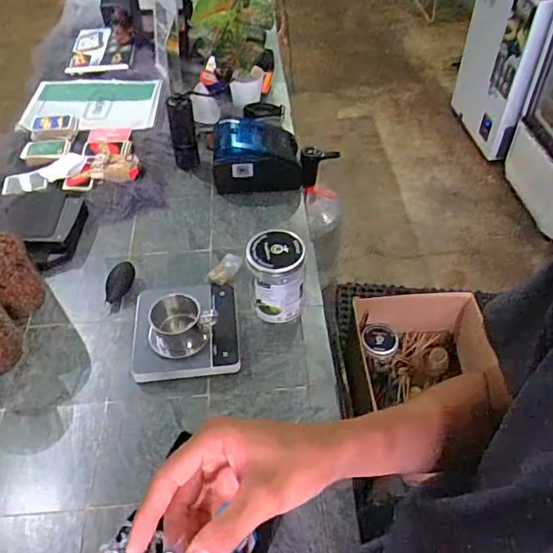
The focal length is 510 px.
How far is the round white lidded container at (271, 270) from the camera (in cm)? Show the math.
Opposite edges: (275, 229), (275, 323)
Actual size ≈ 14.9 cm
Size in pixels = 323 − 229 = 94 px
Distance from the camera = focal length × actual size / size in pixels = 510 × 14.9 / 94 = 80.8 cm
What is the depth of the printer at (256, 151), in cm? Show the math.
Opposite edges: (212, 162), (300, 162)
Actual size ≈ 17.7 cm
Size in pixels = 300 − 212 = 88 px
Distance from the camera = focal length × actual size / size in pixels = 510 × 17.7 / 88 = 102.6 cm
